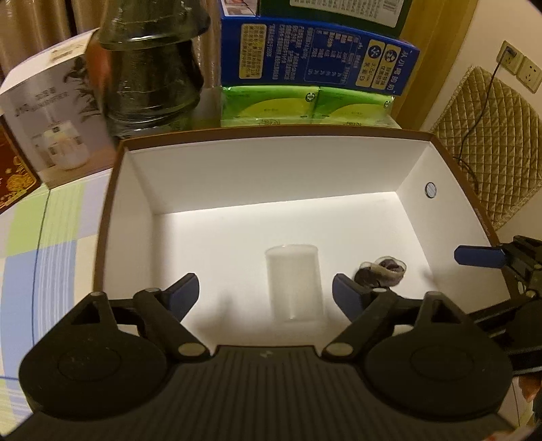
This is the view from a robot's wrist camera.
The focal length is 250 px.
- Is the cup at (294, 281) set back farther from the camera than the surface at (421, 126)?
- no
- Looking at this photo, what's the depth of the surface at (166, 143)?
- 0.201 m
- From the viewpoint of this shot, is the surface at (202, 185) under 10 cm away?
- no
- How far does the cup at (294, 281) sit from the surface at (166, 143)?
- 0.181 m
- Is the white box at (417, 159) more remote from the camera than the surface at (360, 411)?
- yes
